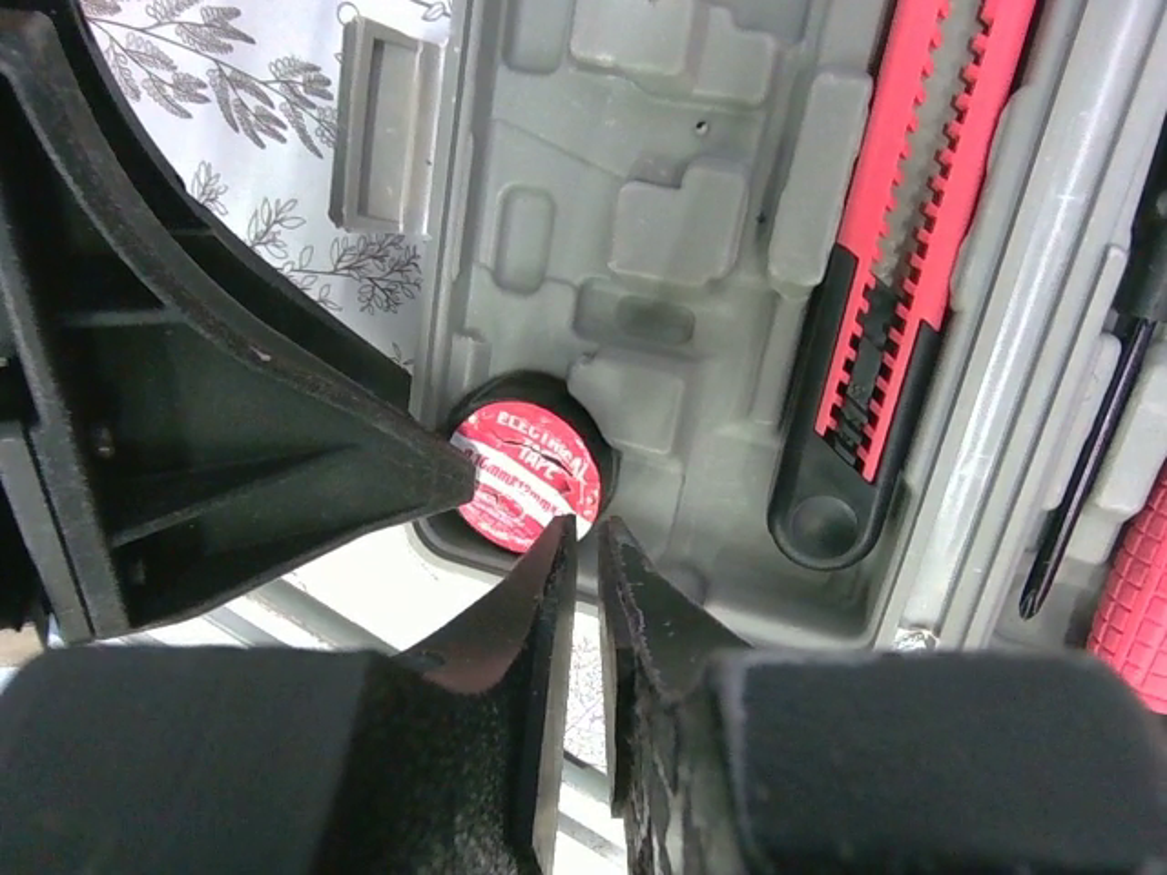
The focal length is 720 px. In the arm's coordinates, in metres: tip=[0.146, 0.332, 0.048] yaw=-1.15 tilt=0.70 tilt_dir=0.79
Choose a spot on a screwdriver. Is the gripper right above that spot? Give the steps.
Screwdriver: pixel (1140, 305)
Going straight down, the gripper lands at: (627, 490)
Error right in the picture ≈ 0.101 m
Error up in the picture ≈ 0.047 m
Picture right, in the arm's axes = (cos(yaw), sin(yaw)) = (cos(-1.15), sin(-1.15)) = (0.408, -0.913)
Picture up, in the arm's axes = (-sin(yaw), cos(yaw)) = (0.913, 0.408)
Move = error right × picture right + error up × picture up = 0.101 × (0.408, -0.913) + 0.047 × (0.913, 0.408) = (0.084, -0.073) m
Goal = tip + move = (0.146, 0.332) + (0.084, -0.073) = (0.230, 0.259) m
Length of the move = √(0.084² + (-0.073)²) = 0.111 m
Lined up (within 0.02 m)? 0.111 ≥ 0.02, so no
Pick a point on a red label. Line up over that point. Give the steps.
Red label: pixel (537, 469)
Going straight down, the gripper lands at: (627, 490)
Error right in the picture ≈ -0.018 m
Error up in the picture ≈ 0.008 m
Picture right, in the arm's axes = (cos(yaw), sin(yaw)) = (cos(-1.15), sin(-1.15)) = (0.408, -0.913)
Picture up, in the arm's axes = (-sin(yaw), cos(yaw)) = (0.913, 0.408)
Move = error right × picture right + error up × picture up = -0.018 × (0.408, -0.913) + 0.008 × (0.913, 0.408) = (0.000, 0.020) m
Goal = tip + move = (0.146, 0.332) + (0.000, 0.020) = (0.146, 0.352) m
Length of the move = √(0.000² + 0.020²) = 0.02000 m
Lined up before the move (within 0.02 m)? 0.02000 ≥ 0.02, so no
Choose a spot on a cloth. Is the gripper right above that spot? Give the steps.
Cloth: pixel (228, 86)
Going straight down, the gripper lands at: (627, 490)
Error right in the picture ≈ -0.115 m
Error up in the picture ≈ 0.105 m
Picture right, in the arm's axes = (cos(yaw), sin(yaw)) = (cos(-1.15), sin(-1.15)) = (0.408, -0.913)
Picture up, in the arm's axes = (-sin(yaw), cos(yaw)) = (0.913, 0.408)
Move = error right × picture right + error up × picture up = -0.115 × (0.408, -0.913) + 0.105 × (0.913, 0.408) = (0.049, 0.148) m
Goal = tip + move = (0.146, 0.332) + (0.049, 0.148) = (0.195, 0.480) m
Length of the move = √(0.049² + 0.148²) = 0.156 m
Lined up (within 0.02 m)? 0.156 ≥ 0.02, so no
